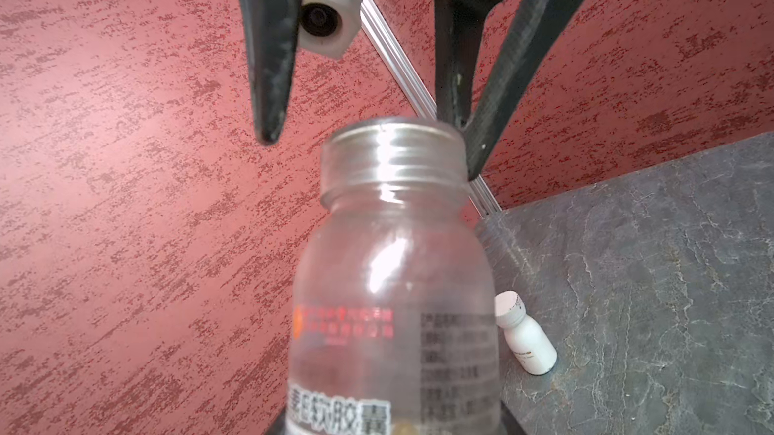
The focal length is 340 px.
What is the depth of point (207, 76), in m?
0.493
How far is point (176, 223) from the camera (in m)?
0.437
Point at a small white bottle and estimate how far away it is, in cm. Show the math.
Location: (527, 338)
Opposite edges: (507, 343), (538, 323)
Span in pixels = √((538 - 507)² + (343 - 323)²) = 37 px
Actual span ≈ 3.3 cm
Depth = focal length · actual span / span in pixels = 340 · 3.3 / 37 = 30.3 cm
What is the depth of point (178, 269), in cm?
43.0
